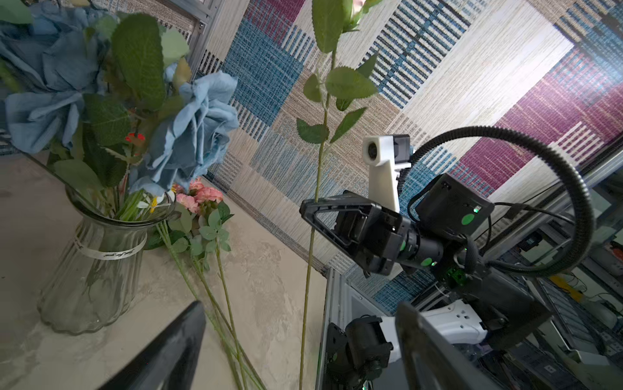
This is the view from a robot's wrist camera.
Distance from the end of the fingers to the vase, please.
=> about 263 mm
